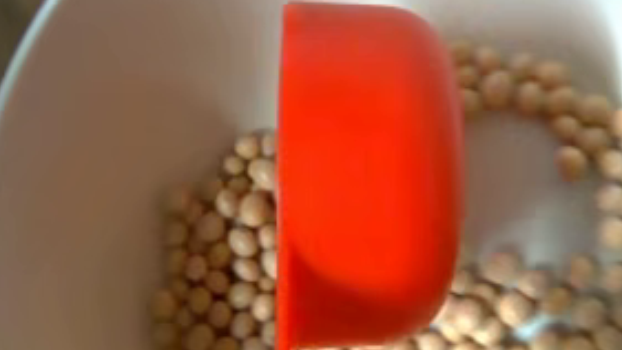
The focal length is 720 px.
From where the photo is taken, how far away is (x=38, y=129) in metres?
0.138

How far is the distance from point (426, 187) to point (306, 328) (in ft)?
0.085

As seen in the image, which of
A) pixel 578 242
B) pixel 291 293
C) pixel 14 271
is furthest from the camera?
pixel 578 242

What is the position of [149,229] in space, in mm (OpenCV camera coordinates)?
(-39, 13, 170)

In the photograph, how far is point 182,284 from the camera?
0.574 ft

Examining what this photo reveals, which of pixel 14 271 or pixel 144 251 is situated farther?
pixel 144 251

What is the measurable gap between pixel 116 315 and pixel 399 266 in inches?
3.32

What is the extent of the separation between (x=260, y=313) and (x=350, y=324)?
7.3cm

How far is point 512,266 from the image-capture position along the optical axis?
164mm

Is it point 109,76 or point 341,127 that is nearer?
point 341,127

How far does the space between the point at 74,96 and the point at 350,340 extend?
0.251ft

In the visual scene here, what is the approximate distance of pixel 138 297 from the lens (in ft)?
0.548

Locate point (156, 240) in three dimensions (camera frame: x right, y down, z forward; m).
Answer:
(-0.038, 0.016, 0.172)

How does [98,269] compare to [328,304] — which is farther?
[98,269]

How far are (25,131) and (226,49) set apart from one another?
48mm

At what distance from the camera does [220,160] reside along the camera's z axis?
0.589 feet

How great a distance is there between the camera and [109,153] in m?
0.153

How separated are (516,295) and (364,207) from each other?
77 mm

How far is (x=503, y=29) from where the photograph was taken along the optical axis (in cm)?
16.4

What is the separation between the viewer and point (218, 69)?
165 mm

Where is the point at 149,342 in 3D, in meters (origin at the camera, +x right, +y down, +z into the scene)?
(-0.039, 0.040, 0.167)

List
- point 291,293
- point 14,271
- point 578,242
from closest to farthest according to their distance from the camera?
1. point 291,293
2. point 14,271
3. point 578,242

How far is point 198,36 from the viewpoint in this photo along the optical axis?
15.5 centimetres
